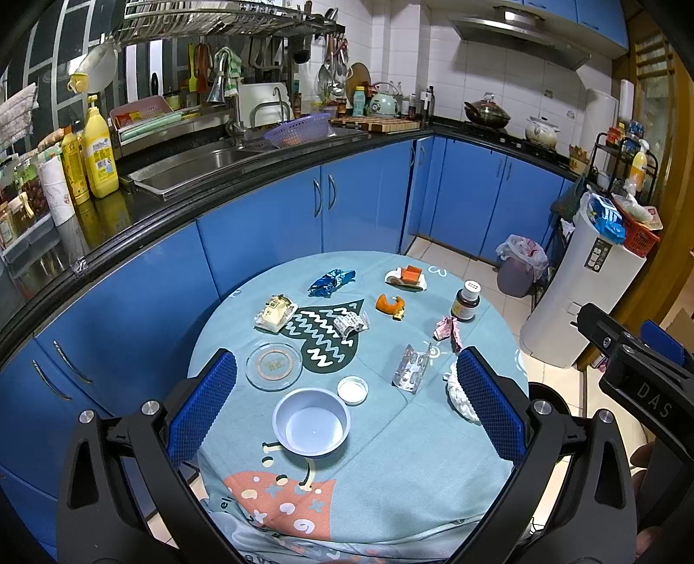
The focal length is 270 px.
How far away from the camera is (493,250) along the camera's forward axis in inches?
61.20

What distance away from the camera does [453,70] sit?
4.661 feet

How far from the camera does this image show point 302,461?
26.3 centimetres

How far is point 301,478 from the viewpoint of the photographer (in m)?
0.245

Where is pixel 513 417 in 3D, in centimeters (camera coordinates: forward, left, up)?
(6.2, -5.1, -4.2)

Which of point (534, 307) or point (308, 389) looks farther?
point (534, 307)

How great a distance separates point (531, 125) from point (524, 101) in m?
0.345

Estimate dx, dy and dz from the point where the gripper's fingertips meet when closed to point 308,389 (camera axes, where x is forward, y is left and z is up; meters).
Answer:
(0.166, 0.044, -0.096)

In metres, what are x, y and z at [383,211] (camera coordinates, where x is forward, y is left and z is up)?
(1.141, -0.165, 0.297)

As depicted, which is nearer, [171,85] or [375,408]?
[375,408]

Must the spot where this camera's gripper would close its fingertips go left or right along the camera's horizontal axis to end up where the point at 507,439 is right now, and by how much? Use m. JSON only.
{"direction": "right", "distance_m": 0.050}

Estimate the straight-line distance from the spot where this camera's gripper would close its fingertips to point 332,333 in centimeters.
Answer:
30.1

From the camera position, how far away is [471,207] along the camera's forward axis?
4.922 feet

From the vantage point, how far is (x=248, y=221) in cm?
53.6

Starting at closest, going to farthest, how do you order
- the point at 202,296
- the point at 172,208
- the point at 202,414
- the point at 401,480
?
the point at 202,414
the point at 401,480
the point at 172,208
the point at 202,296

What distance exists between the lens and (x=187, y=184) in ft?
1.419

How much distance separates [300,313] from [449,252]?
1.510 metres

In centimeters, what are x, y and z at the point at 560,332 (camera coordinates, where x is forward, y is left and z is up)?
(91.2, -97.5, -24.3)

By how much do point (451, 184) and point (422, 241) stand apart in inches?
18.48

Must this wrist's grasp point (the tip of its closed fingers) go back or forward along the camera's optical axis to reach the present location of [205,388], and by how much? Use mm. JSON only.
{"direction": "back", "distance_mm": 50}

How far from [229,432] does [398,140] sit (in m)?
1.119

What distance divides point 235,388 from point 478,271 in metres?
1.617

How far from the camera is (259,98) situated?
847 millimetres

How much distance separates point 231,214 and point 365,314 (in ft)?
1.062

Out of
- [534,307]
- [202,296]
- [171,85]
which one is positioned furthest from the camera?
[534,307]

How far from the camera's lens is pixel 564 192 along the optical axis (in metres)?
1.086
